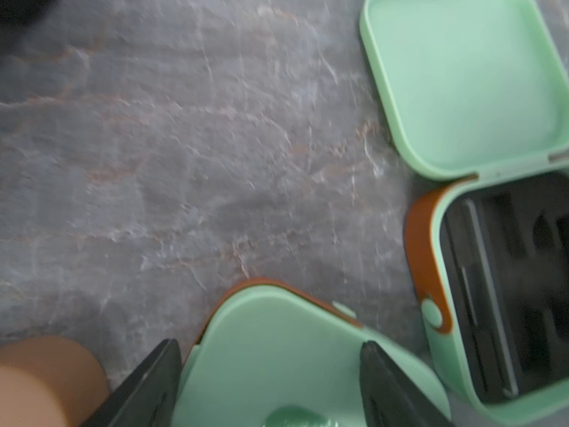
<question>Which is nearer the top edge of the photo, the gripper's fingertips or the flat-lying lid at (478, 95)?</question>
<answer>the flat-lying lid at (478, 95)</answer>
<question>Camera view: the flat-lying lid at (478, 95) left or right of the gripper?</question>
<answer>right</answer>
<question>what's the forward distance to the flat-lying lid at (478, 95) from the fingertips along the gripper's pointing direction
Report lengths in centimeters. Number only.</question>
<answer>9.4</answer>
